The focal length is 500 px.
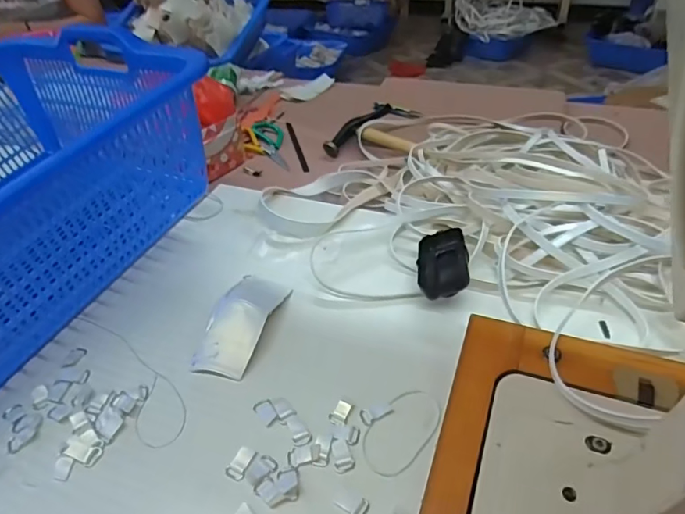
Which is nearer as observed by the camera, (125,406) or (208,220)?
(125,406)

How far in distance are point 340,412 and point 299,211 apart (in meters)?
0.320

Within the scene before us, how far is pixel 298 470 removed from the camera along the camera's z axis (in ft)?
1.306

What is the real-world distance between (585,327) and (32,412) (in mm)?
529

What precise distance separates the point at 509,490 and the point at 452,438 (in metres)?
0.054

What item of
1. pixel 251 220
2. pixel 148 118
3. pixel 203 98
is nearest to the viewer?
pixel 148 118

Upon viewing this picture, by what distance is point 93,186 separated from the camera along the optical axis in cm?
46.2

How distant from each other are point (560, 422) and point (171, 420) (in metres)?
0.326

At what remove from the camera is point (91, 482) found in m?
0.405

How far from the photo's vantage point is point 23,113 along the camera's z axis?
718 mm

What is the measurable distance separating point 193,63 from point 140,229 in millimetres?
182

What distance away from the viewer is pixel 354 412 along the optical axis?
43.5 centimetres

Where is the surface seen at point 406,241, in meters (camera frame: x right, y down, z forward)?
(0.077, -0.018, 0.603)

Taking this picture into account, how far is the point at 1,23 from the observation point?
1.523 meters

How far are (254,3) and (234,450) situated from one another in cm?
134.3

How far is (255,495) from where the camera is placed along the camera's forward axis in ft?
1.257

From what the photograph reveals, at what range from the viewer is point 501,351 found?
0.443 meters

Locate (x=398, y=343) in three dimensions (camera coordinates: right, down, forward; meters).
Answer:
(0.055, 0.085, 0.489)

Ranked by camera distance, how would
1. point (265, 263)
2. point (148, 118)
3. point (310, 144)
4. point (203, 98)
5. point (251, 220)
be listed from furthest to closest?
point (310, 144)
point (203, 98)
point (251, 220)
point (265, 263)
point (148, 118)

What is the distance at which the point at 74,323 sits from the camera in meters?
0.537

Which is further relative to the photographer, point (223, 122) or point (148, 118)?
point (223, 122)

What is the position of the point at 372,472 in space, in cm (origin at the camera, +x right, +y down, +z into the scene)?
(2.3, 17.0, 39.5)

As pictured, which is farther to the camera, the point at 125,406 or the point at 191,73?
the point at 191,73
